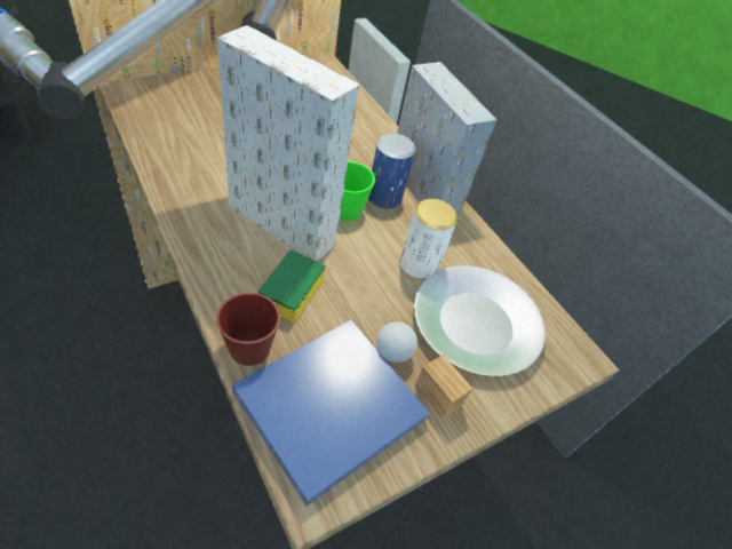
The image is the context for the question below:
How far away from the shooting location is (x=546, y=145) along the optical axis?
1.16 meters

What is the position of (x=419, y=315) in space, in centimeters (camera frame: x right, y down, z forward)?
(8.0, 6.1, 78.2)

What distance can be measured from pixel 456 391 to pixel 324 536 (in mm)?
235

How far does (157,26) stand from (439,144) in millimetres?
518

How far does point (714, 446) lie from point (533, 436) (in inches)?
21.66

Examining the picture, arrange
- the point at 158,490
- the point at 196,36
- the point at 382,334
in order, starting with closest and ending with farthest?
the point at 382,334, the point at 196,36, the point at 158,490

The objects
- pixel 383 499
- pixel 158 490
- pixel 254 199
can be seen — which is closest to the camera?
pixel 383 499

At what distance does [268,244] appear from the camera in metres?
0.85

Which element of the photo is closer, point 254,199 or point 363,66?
point 254,199

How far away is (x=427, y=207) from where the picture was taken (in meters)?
0.78

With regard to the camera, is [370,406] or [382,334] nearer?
[370,406]

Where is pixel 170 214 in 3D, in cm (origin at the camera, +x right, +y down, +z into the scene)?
(-32.3, -9.9, 86.4)

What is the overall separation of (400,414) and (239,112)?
0.47 meters

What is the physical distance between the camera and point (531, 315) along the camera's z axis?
2.683 ft

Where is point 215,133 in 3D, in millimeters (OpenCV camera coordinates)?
(-293, -275, 1018)

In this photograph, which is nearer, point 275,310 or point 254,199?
point 275,310

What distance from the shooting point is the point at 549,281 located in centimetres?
127.0

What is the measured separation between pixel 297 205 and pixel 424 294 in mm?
238

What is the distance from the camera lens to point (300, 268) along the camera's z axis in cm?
78.5

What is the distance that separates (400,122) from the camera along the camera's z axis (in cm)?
96.3

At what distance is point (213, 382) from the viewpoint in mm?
1412

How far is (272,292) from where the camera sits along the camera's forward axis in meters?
0.75

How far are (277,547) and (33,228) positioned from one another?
1242 mm
